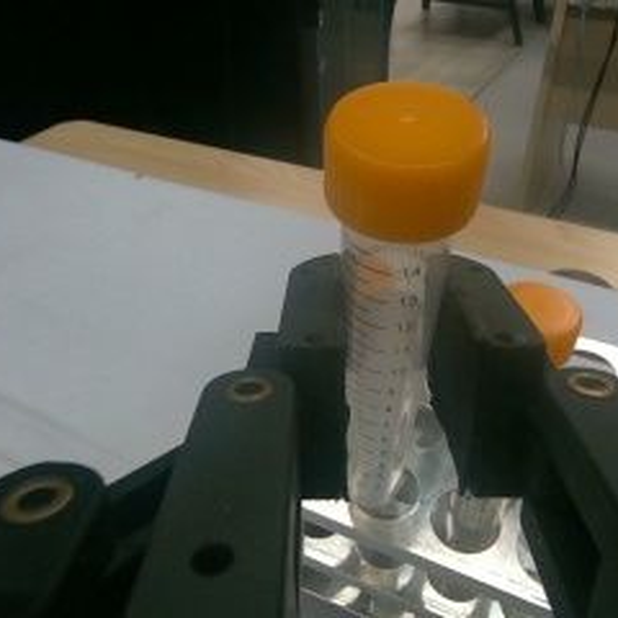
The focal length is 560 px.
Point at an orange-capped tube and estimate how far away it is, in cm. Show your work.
Location: (547, 302)
Edges: (534, 282), (573, 346)
Apparent size = sqrt((573 - 534)**2 + (346 - 282)**2) = 75 px
True size ~ 1.8 cm
Depth = focal length * true size / apparent size = 560 * 1.8 / 75 = 13.4 cm
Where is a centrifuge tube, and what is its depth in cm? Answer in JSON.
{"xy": [405, 130], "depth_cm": 6.4}
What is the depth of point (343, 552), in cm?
16.8
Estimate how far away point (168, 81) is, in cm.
138.5
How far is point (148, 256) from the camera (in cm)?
37.4
